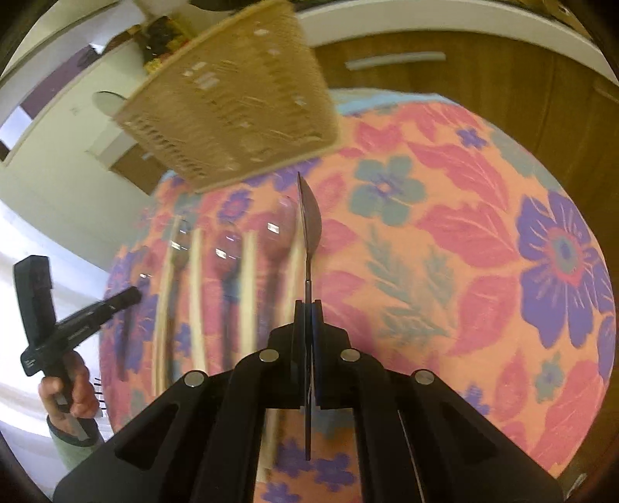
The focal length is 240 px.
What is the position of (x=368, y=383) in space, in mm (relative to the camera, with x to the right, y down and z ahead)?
(18, 40, 62)

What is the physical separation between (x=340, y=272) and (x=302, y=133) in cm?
12.3

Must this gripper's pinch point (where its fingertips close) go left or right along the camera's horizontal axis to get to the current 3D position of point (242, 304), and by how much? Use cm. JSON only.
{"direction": "left", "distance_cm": 5.1}

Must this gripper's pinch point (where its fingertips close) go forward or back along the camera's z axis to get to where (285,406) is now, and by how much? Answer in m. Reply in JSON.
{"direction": "back", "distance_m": 0.062}

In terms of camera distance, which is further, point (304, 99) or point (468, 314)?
point (304, 99)

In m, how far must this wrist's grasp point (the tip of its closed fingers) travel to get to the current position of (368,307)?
0.037

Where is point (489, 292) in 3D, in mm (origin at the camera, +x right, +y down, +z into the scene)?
(109, 25, 112)

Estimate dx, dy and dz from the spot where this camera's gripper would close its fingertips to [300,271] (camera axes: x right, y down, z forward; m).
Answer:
(-0.007, -0.023, 0.036)

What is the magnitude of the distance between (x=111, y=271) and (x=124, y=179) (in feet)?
1.220

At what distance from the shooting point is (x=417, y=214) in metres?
0.150

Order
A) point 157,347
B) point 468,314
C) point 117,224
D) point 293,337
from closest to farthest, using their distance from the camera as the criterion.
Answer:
point 293,337 → point 468,314 → point 157,347 → point 117,224

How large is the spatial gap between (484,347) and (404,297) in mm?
61

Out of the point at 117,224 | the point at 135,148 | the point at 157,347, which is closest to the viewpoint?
the point at 157,347

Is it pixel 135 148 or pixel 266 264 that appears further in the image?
pixel 135 148

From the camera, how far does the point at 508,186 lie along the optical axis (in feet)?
0.419

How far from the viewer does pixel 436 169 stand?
15.7 centimetres

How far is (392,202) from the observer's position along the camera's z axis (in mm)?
161

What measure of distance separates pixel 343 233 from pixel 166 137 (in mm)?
183

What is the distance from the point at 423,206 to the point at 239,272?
0.149 m

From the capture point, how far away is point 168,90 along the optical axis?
4.99 inches

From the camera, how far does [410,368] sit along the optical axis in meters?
0.114

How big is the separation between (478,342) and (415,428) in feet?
0.282

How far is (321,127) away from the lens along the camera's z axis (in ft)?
0.597

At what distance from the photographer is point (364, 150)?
0.191 meters

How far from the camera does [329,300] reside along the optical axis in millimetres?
150

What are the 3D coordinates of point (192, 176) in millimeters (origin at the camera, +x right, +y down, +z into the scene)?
(-130, -85, 234)

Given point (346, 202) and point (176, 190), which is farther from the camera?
point (176, 190)
